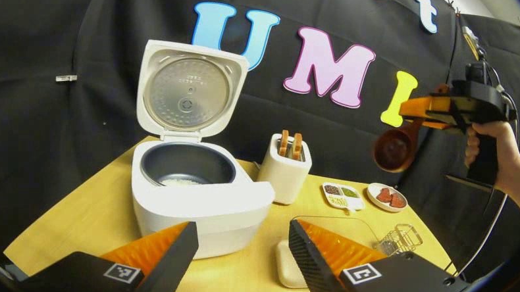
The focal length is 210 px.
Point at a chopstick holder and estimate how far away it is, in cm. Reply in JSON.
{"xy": [284, 170], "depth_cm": 53.4}
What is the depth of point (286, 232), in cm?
45.9
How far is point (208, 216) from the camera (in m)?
0.261
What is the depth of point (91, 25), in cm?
62.0
